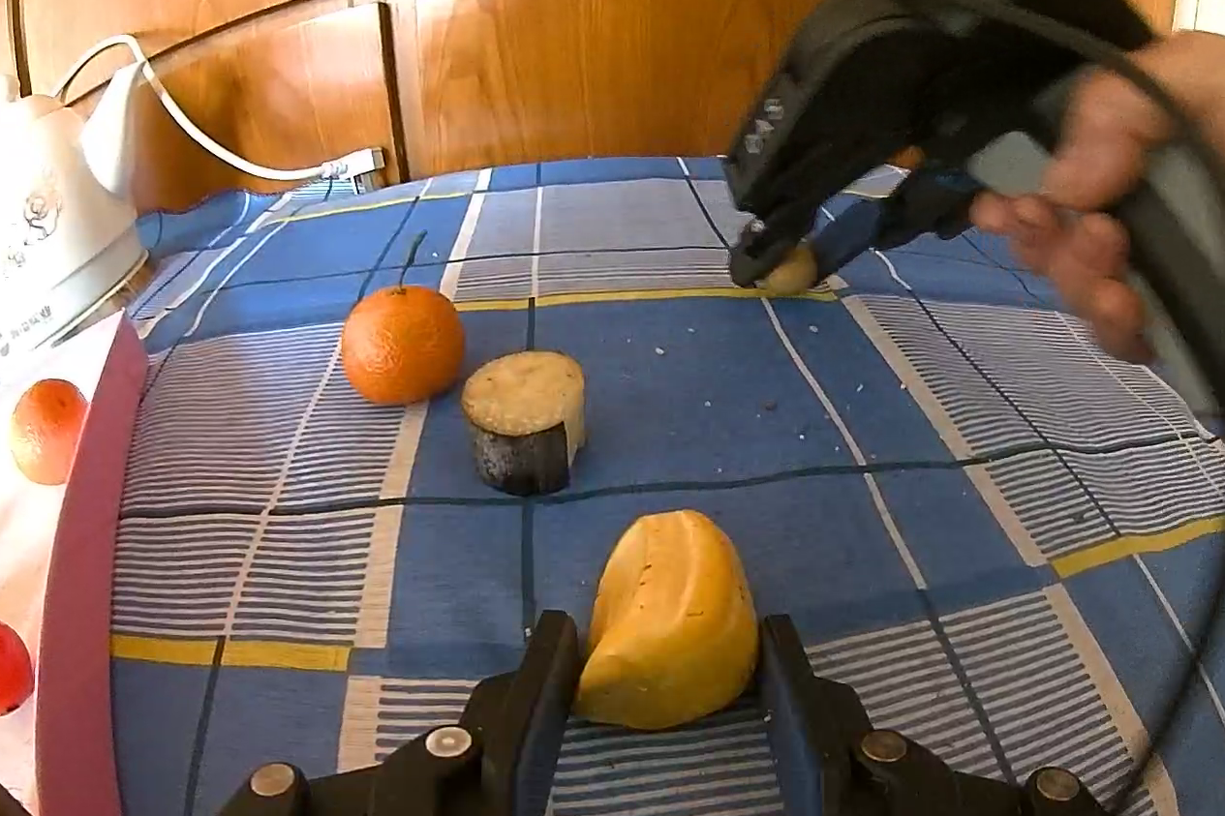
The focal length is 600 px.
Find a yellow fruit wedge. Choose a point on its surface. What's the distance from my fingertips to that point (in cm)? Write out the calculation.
Where the fingertips would meet: pixel (662, 631), depth ≈ 13.1 cm
Yellow fruit wedge: pixel (671, 623), depth ≈ 10.0 cm
Forward = object depth − fingertip depth = 10.0 − 13.1 = -3.1 cm
Right of the fingertips ≈ 0.2 cm
Down from the fingertips ≈ -1.0 cm
Distance = √(forward² + right² + down²) = √((-3.1)² + 0.2² + (-1.0)²) = 3.3 cm
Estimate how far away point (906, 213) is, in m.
0.197
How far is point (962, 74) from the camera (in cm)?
9.4
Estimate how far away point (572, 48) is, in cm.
34.9
